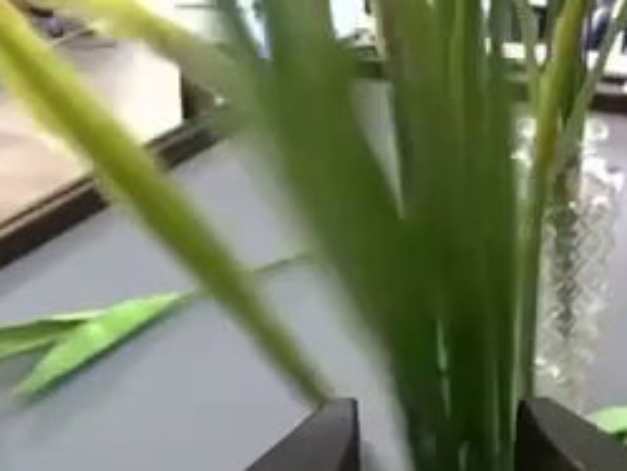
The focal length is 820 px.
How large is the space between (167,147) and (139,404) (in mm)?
300

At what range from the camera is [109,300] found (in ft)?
1.544

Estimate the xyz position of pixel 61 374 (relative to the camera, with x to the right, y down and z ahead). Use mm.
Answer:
(-123, 69, 405)

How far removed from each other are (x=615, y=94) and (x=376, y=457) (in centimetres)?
48.1

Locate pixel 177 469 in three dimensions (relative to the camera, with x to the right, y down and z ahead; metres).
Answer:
(-0.058, 0.101, 0.348)

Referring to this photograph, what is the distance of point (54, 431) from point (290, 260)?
0.188 m

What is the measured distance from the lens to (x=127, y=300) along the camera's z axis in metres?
0.449

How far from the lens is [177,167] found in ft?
2.109

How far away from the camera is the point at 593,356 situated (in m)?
0.410

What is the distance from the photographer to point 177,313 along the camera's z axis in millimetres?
457

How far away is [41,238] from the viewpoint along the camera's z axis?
1.747ft

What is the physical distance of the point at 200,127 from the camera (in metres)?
0.678

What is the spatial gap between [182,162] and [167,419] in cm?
31.1

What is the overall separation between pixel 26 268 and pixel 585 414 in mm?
338

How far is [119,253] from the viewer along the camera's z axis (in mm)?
523

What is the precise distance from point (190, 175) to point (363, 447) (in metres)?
0.323

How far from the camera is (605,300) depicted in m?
0.455

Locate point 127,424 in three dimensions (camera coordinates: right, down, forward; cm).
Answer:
(-8.5, 8.7, 37.5)
